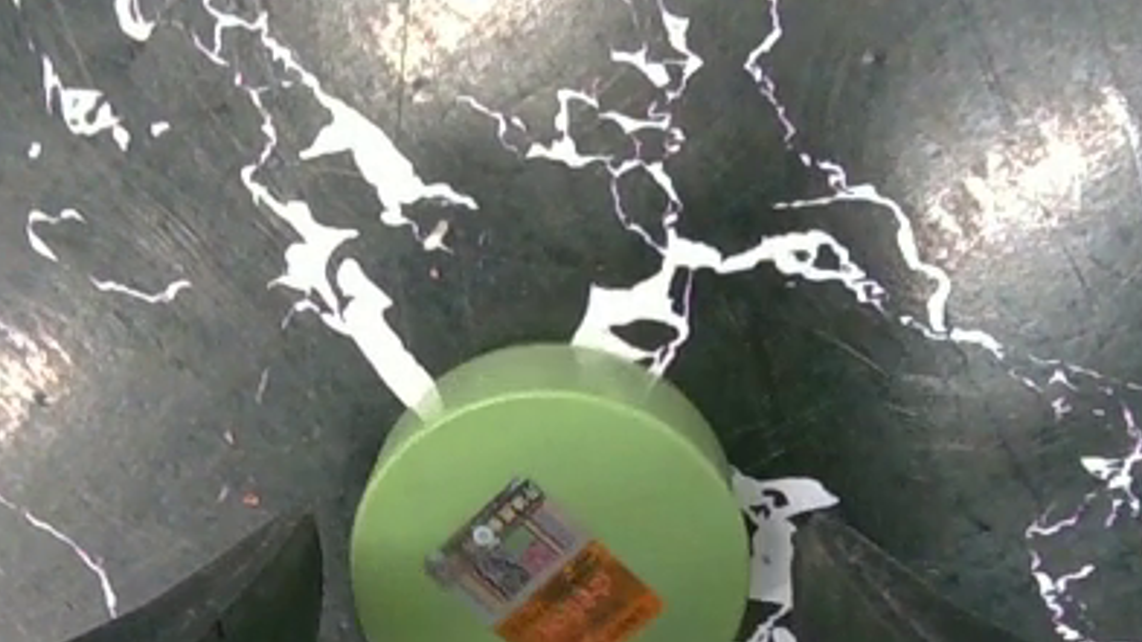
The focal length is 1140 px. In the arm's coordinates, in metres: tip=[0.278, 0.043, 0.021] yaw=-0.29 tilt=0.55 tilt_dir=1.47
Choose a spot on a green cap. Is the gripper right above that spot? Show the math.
Green cap: pixel (547, 544)
Spot straight below the gripper: (553, 549)
Error right in the picture: about 0.001 m
Error up in the picture: about 0.007 m
Picture right, in the arm's axes = (cos(yaw), sin(yaw)) = (cos(-0.29), sin(-0.29)) = (0.958, -0.286)
Picture up, in the arm's axes = (-sin(yaw), cos(yaw)) = (0.286, 0.958)
Move = error right * picture right + error up * picture up = 0.001 * (0.958, -0.286) + 0.007 * (0.286, 0.958) = (0.003, 0.006) m
Goal = tip + move = (0.278, 0.043) + (0.003, 0.006) = (0.281, 0.049) m
Distance to move = sqrt(0.003^2 + 0.006^2) = 0.007 m
Lined up (within 0.02 m)? 0.007 < 0.02, so yes
